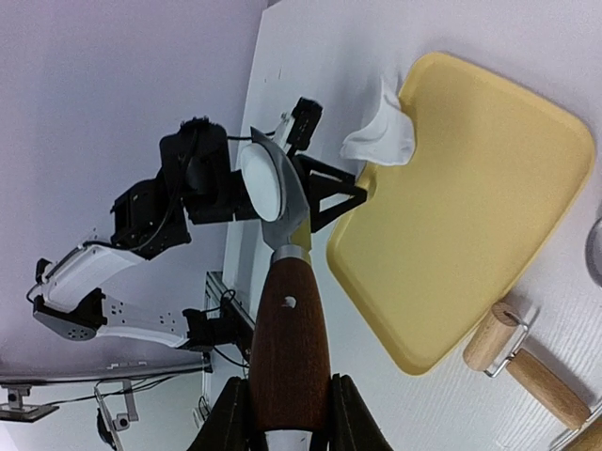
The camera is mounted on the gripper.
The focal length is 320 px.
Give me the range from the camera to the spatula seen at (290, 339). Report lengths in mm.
91 millimetres.

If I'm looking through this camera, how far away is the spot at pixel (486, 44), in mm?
245 millimetres.

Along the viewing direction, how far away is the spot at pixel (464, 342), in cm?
27.6 centimetres.

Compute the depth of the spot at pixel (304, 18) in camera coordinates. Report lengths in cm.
51.9 centimetres.

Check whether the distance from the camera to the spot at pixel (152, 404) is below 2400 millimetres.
Yes.

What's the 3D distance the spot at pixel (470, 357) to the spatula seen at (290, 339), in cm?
23.2 centimetres.

